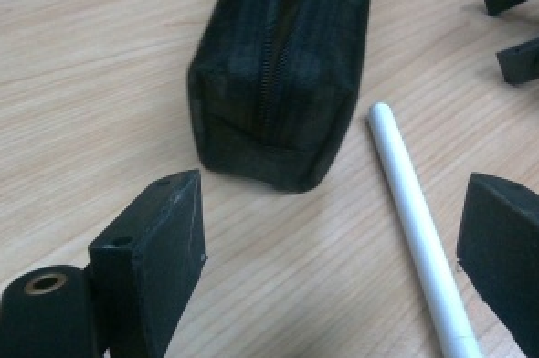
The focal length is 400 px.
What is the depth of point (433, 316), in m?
0.148
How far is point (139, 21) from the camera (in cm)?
23.8
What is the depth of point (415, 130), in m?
0.214
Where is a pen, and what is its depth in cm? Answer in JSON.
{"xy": [426, 242], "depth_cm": 16.1}
